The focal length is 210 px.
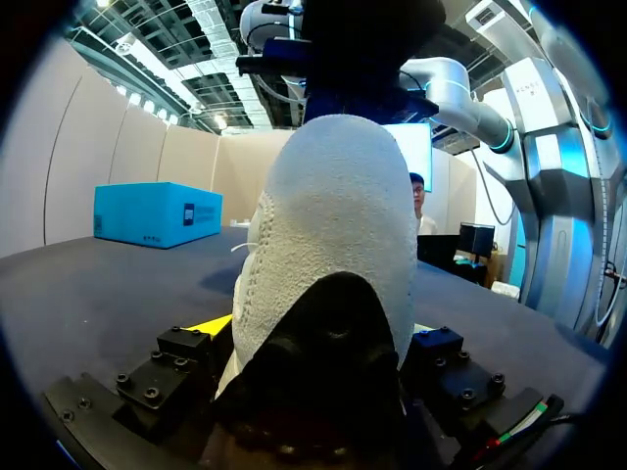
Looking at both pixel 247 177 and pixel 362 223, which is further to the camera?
pixel 247 177

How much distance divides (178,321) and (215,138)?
298.6 cm

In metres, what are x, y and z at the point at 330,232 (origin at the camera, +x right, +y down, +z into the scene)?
(0.006, -0.002, 0.064)

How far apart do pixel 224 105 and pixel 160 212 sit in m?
5.979

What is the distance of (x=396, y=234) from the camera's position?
65 millimetres

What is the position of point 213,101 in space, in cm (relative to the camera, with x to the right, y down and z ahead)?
(-274.4, -385.1, 433.3)

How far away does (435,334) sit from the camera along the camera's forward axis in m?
0.070

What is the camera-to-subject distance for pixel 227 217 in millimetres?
2526

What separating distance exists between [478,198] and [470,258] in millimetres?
967

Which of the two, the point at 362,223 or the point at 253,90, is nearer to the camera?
the point at 362,223

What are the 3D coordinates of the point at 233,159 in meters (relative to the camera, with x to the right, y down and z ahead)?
(-1.032, -1.066, 2.458)

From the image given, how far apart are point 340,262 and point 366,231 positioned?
0.013 metres

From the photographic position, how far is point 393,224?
0.065 meters

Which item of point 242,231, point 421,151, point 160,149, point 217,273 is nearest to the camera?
point 217,273

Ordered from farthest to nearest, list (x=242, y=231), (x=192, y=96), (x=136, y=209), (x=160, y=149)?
(x=192, y=96) > (x=160, y=149) > (x=242, y=231) > (x=136, y=209)

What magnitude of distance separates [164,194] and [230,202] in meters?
2.322

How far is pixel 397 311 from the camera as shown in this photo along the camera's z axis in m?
0.062

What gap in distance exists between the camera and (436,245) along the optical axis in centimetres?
83.7

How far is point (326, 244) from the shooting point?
2.51 inches

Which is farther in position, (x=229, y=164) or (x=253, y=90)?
(x=253, y=90)

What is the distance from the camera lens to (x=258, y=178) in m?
2.422

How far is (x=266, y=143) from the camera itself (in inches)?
92.81

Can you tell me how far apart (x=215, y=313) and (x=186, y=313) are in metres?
0.027
